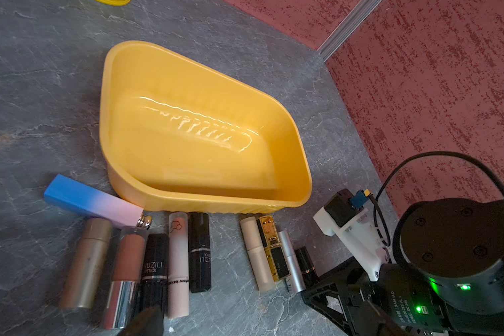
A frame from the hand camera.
### If the camera wanted to lean toward the bronze tube, which way would it lean, left or right?
Left.

### Pushing the bronze tube leftward: does that bring it nearer the image centre?
No.

